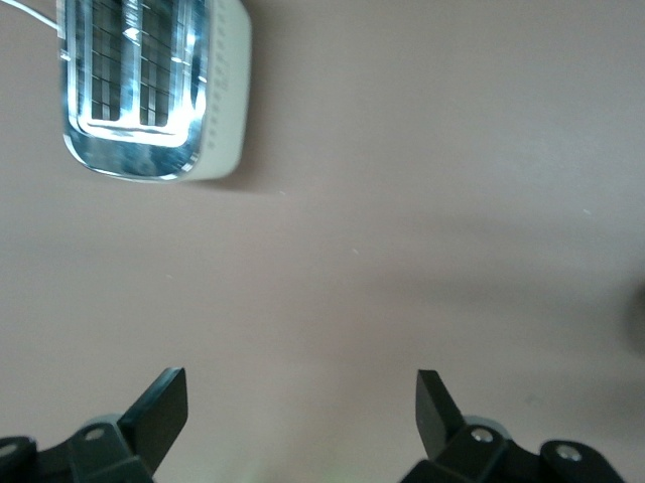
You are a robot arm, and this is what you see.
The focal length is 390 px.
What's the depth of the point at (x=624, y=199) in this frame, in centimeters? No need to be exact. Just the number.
56
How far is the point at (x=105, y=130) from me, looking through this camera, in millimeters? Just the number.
411
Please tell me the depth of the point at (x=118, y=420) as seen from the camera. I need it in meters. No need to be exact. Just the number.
0.12
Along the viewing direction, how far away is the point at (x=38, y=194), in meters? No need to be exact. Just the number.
0.61
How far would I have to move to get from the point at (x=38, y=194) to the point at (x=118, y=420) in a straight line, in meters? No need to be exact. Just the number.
0.64
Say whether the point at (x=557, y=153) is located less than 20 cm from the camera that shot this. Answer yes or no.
No.
